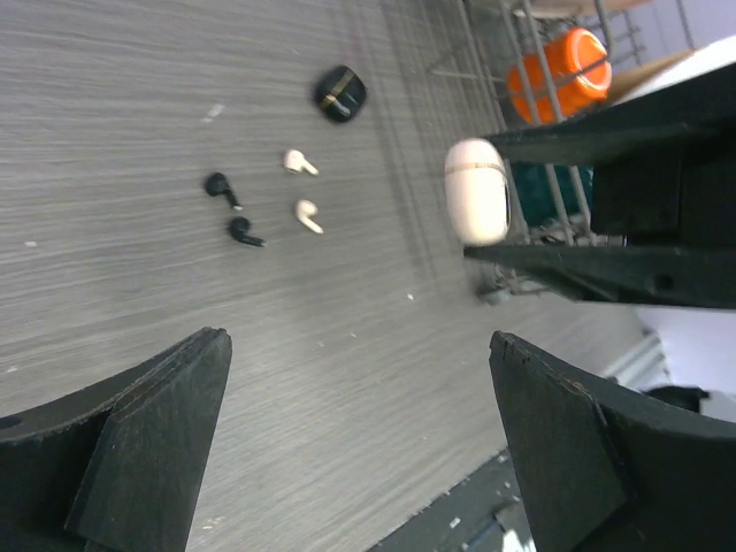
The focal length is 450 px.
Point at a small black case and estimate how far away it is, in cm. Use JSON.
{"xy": [340, 92], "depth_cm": 40.8}
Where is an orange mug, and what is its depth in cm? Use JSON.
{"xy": [579, 48], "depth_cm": 50.3}
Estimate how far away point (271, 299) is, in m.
0.355
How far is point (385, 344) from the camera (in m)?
0.418
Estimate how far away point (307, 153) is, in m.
0.400
